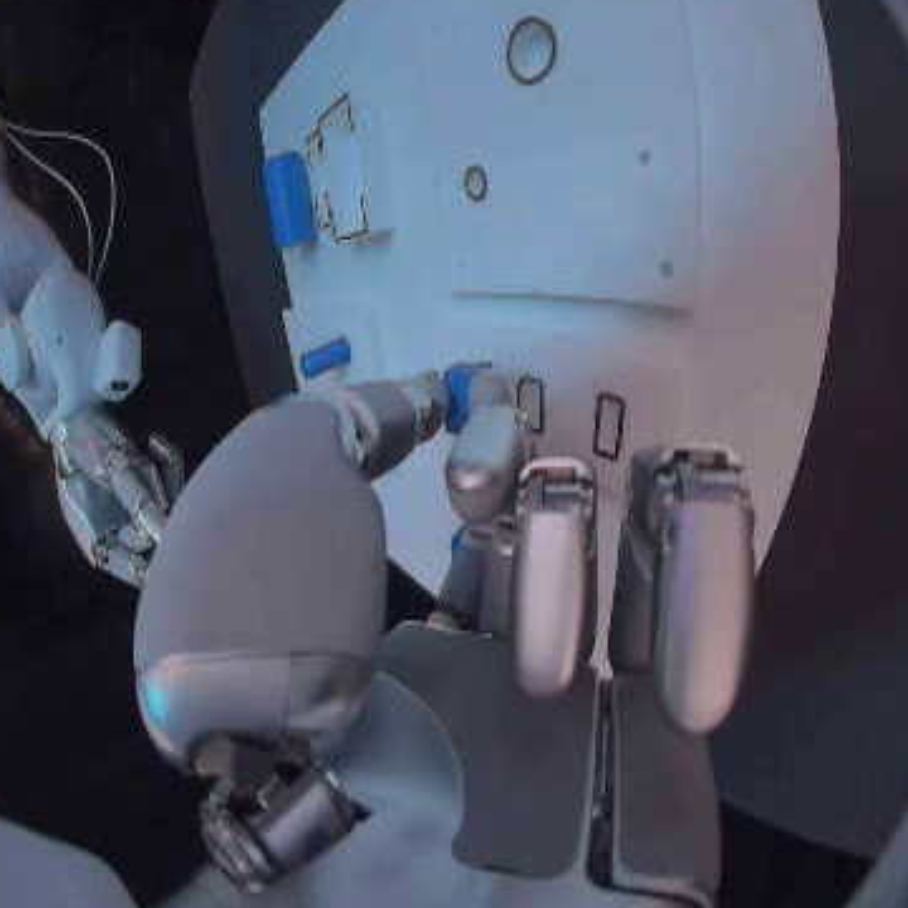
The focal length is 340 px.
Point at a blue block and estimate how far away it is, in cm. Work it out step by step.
Position in the image: (291, 213)
Endpoints: (283, 155), (295, 245)
Size in the image = √((295 - 283)² + (245 - 155)²) = 91 px
Actual size ≈ 5.5 cm
Distance from the camera = focal length × actual size / size in the image = 340 × 5.5 / 91 = 20.5 cm
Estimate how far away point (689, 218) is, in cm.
8.2
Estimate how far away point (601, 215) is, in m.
0.103
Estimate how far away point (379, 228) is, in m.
0.182
